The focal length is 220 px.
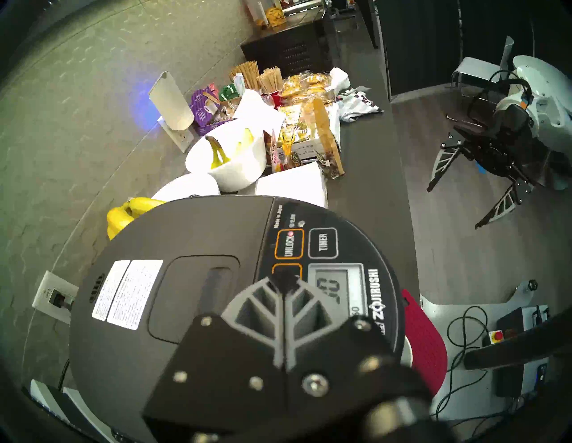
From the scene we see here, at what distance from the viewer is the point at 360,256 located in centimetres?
12.3

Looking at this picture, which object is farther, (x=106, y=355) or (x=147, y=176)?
(x=147, y=176)

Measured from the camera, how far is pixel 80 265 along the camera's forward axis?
36.1cm

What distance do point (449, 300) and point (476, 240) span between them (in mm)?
438

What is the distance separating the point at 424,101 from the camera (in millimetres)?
2019

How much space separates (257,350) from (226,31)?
115.3 centimetres

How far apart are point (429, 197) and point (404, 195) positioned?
1.158 m

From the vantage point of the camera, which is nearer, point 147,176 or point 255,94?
point 147,176

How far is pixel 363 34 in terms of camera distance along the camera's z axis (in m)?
1.400

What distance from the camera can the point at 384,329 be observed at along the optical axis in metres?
0.098

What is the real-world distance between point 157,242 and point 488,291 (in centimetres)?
149.2

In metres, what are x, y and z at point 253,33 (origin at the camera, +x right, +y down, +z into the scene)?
(-0.162, -0.982, 1.013)

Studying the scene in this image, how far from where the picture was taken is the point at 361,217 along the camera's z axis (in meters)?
0.515

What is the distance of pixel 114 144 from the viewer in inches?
17.02

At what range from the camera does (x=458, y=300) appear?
1.015 m

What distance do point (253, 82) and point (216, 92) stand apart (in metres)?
0.226

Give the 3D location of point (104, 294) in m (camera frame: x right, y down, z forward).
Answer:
(-0.148, 0.061, 0.155)

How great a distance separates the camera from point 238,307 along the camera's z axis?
8.6 cm

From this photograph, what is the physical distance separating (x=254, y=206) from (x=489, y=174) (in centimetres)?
197.5

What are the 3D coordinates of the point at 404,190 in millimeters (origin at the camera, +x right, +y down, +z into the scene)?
(299, -74, 520)

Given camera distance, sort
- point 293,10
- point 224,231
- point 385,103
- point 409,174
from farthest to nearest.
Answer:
point 409,174
point 293,10
point 385,103
point 224,231

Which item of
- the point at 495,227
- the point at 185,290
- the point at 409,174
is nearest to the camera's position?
the point at 185,290

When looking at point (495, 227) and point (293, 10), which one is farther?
point (495, 227)
